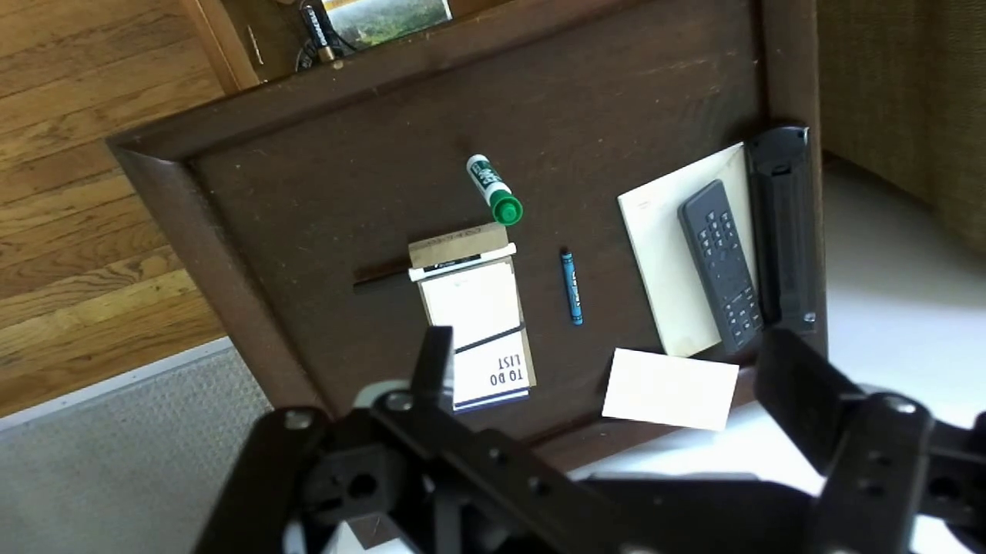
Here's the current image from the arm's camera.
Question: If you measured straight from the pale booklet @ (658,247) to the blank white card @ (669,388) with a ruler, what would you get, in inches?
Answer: They're about 6.1 inches apart.

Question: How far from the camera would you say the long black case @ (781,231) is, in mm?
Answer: Somewhere near 480 millimeters.

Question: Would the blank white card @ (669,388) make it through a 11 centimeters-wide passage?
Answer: Yes.

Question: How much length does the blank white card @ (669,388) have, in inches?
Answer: close to 5.1 inches

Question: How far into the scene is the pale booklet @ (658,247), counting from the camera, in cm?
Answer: Somewhere near 50.3 centimeters.

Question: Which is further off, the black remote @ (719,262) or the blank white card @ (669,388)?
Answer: The blank white card is further away.

